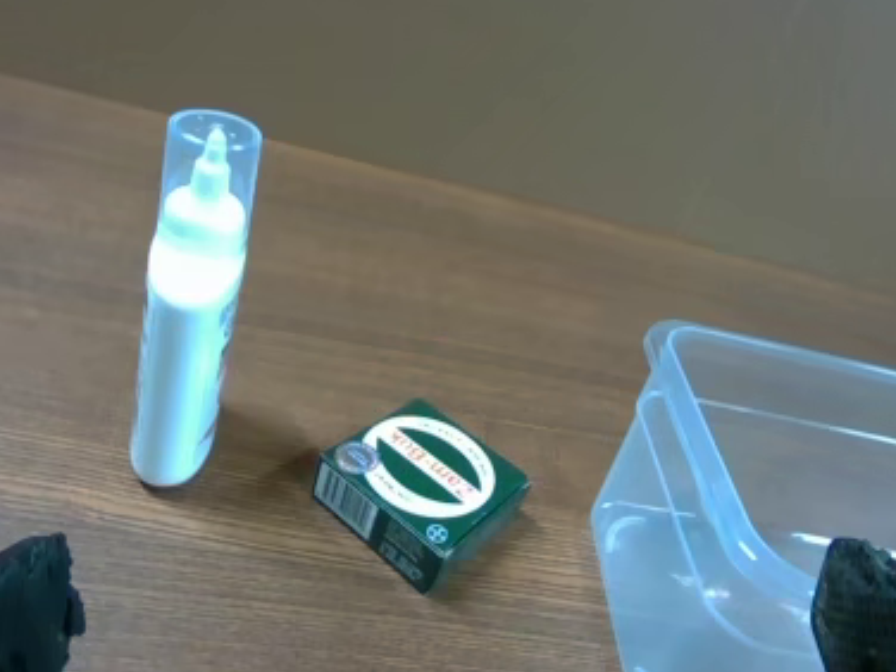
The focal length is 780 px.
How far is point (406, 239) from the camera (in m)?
0.520
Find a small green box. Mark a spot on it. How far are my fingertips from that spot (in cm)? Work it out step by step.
Where the fingertips would meet: pixel (441, 578), depth ~ 9.5 cm
Small green box: pixel (418, 489), depth ~ 29.7 cm
Forward = object depth - fingertip depth = 29.7 - 9.5 = 20.2 cm
Right of the fingertips ~ -1.1 cm
Down from the fingertips ~ 3.7 cm
Total distance = sqrt(forward**2 + right**2 + down**2) = sqrt(20.2**2 + (-1.1)**2 + 3.7**2) = 20.6 cm
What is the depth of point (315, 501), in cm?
31.2
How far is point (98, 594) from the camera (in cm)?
25.4
